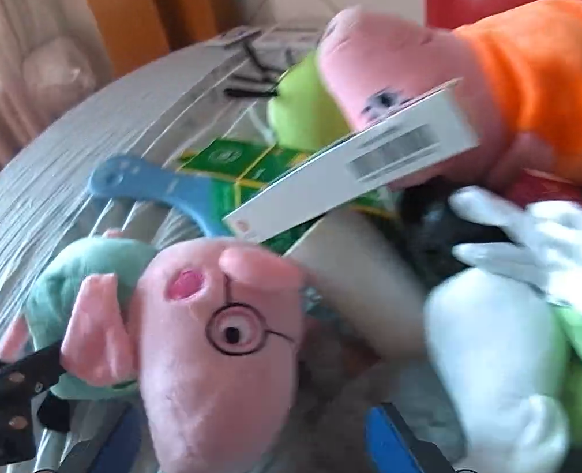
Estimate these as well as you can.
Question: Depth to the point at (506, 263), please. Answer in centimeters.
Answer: 14.0 centimeters

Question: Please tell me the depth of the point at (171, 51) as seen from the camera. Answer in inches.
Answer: 29.7 inches

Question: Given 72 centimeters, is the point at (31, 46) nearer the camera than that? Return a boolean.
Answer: false

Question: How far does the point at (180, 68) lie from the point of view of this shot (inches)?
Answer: 25.2 inches

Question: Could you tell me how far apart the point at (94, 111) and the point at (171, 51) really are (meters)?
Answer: 0.279 meters

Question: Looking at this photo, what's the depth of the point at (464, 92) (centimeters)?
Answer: 15.5 centimeters

